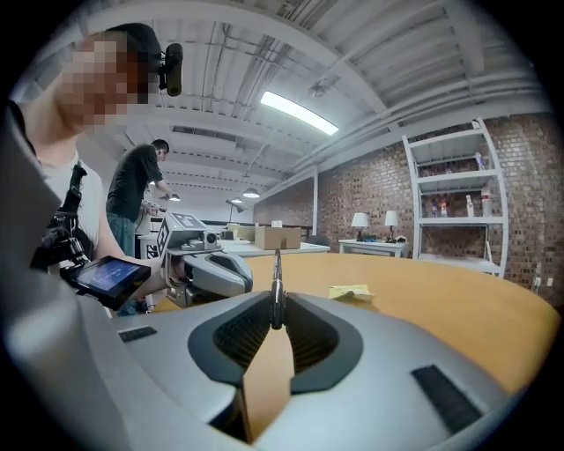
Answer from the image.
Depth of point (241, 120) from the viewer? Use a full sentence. In camera coordinates, point (241, 120) has a depth of 210.0 centimeters.
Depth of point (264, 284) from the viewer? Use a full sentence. In camera coordinates, point (264, 284) has a depth of 31.6 centimeters.
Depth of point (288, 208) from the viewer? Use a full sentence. In camera coordinates, point (288, 208) has a depth of 435.4 centimeters.
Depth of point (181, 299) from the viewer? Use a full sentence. In camera coordinates, point (181, 299) has a depth of 16.8 centimeters.
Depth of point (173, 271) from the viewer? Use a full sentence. In camera coordinates, point (173, 271) has a depth of 17.2 centimeters.
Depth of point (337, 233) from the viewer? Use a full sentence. In camera coordinates, point (337, 233) has a depth of 263.3 centimeters.
